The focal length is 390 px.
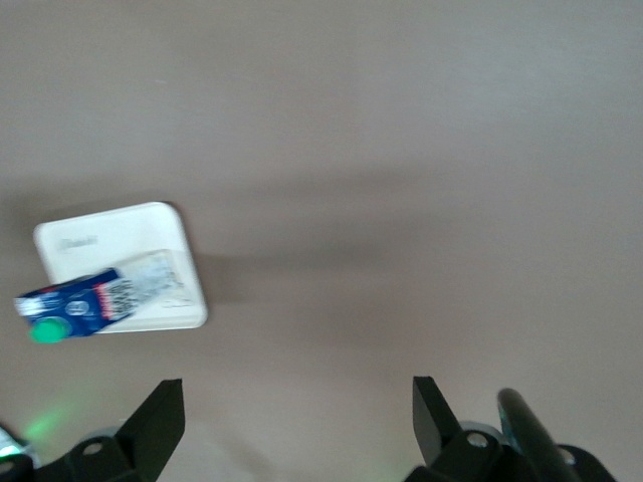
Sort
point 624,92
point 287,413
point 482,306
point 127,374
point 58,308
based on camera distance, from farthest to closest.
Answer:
point 127,374
point 287,413
point 482,306
point 58,308
point 624,92

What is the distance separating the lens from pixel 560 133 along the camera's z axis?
17.37 inches

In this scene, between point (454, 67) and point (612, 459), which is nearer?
point (454, 67)

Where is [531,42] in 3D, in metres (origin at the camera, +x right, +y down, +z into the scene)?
(0.229, -0.220, 0.423)

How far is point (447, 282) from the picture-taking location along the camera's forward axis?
1.735 feet

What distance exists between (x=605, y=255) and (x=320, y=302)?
37.5cm

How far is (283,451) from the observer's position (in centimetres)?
70.3

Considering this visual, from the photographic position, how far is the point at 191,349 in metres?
0.691

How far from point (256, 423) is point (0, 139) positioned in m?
0.673

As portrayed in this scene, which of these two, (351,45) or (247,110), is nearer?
(351,45)

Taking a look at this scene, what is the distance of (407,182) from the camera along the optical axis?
50.4 cm

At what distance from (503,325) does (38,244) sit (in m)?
0.805

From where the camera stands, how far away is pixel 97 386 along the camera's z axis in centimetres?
78.9

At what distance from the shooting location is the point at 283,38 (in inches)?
19.42

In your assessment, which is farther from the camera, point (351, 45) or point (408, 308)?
point (408, 308)

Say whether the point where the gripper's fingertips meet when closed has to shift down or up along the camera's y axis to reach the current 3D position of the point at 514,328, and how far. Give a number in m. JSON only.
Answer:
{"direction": "down", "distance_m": 0.057}

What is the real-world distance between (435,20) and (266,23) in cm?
20.9

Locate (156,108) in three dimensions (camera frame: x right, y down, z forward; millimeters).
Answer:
(-248, -198, 571)

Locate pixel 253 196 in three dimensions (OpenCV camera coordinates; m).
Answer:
(-0.103, -0.068, 0.570)

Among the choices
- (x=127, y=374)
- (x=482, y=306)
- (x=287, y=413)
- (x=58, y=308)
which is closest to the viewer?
(x=58, y=308)

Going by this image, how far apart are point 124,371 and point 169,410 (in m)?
0.730

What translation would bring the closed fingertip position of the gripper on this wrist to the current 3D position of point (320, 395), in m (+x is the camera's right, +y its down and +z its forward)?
(0.006, 0.193, 0.478)

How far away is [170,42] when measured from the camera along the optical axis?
536 mm

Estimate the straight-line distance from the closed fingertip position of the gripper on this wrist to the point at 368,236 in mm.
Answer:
389

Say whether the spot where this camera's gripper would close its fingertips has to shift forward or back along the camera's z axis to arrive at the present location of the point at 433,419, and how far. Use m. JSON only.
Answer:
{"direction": "back", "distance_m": 0.046}

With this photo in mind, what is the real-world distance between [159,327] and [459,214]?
21.06 inches

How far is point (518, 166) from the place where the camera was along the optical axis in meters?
0.463
